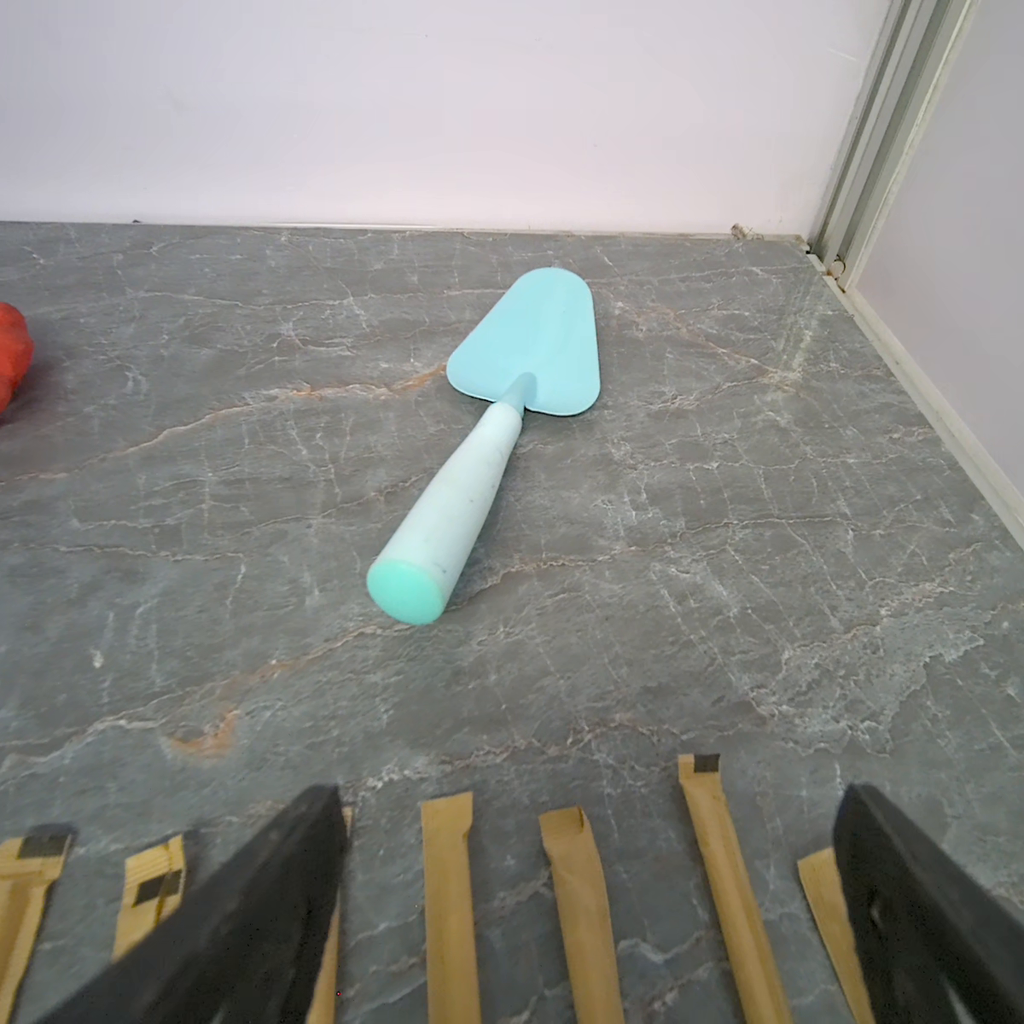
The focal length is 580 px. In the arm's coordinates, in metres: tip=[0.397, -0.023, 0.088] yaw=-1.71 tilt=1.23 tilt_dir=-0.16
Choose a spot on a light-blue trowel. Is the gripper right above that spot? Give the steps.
Light-blue trowel: pixel (497, 445)
Going straight down, the gripper lands at: (569, 919)
Error right in the picture ~ -0.034 m
Error up in the picture ~ 0.146 m
Picture right, in the arm's axes = (cos(yaw), sin(yaw)) = (cos(-1.71), sin(-1.71)) = (-0.139, -0.990)
Picture up, in the arm's axes = (-sin(yaw), cos(yaw)) = (0.990, -0.139)
Move = error right * picture right + error up * picture up = -0.034 * (-0.139, -0.990) + 0.146 * (0.990, -0.139) = (0.149, 0.013) m
Goal = tip + move = (0.397, -0.023) + (0.149, 0.013) = (0.546, -0.010) m
Length of the move = sqrt(0.149**2 + 0.013**2) = 0.150 m
Lined up (within 0.02 m)? 0.150 >= 0.02, so no
